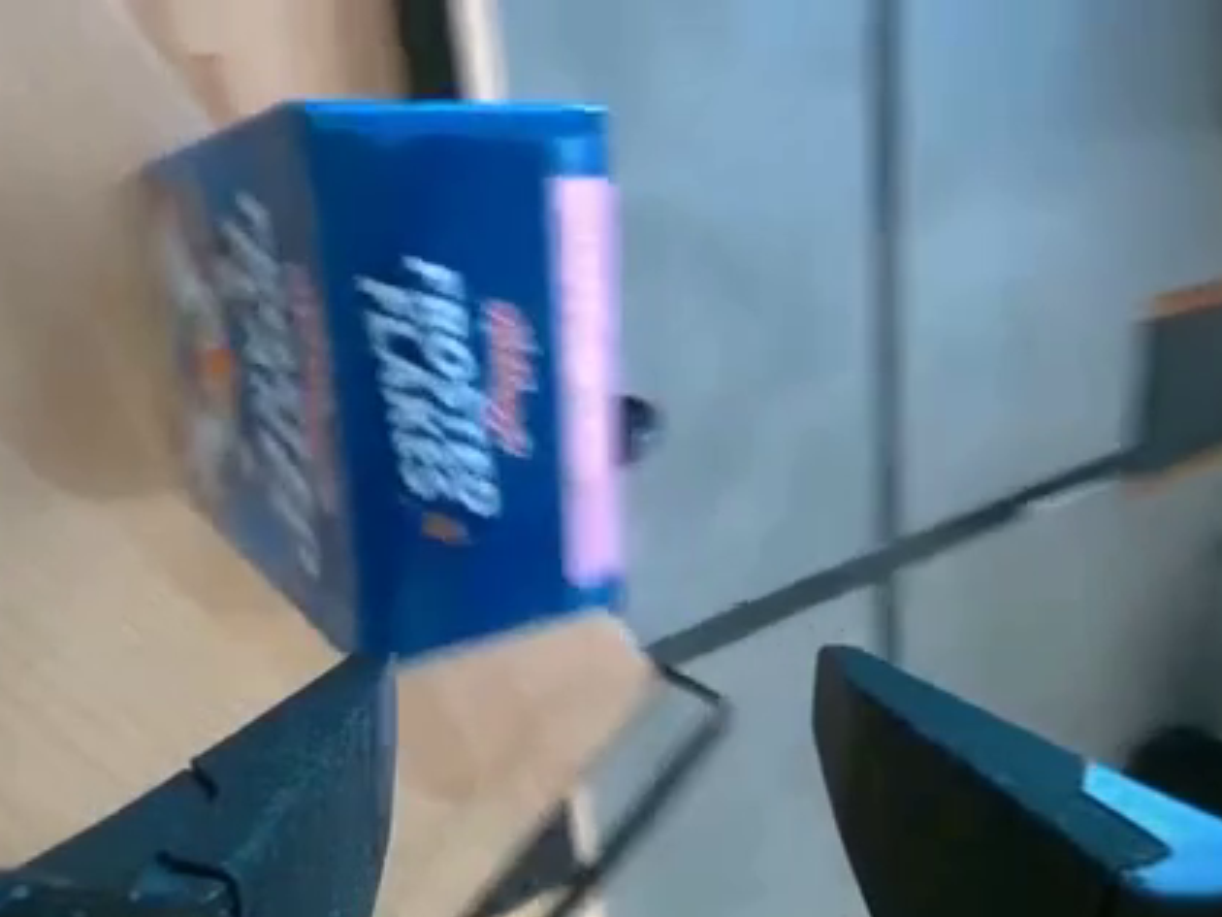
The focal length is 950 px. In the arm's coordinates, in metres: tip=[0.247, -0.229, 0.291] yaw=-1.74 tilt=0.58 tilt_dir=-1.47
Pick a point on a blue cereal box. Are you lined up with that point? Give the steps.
Blue cereal box: pixel (402, 362)
Spot straight below the gripper: (501, 623)
Offset right in the image ~ -0.012 m
Offset up in the image ~ 0.036 m
Image right, in the arm's axes = (cos(yaw), sin(yaw)) = (cos(-1.74), sin(-1.74)) = (-0.168, -0.986)
Image up, in the arm's axes = (-sin(yaw), cos(yaw)) = (0.986, -0.168)
Move = offset right * image right + offset up * image up = -0.012 * (-0.168, -0.986) + 0.036 * (0.986, -0.168) = (0.038, 0.006) m
New position = tip + move = (0.247, -0.229) + (0.038, 0.006) = (0.285, -0.223) m
Distance to move = sqrt(0.038**2 + 0.006**2) = 0.038 m
Lined up (within 0.02 m)? 0.038 >= 0.02, so no
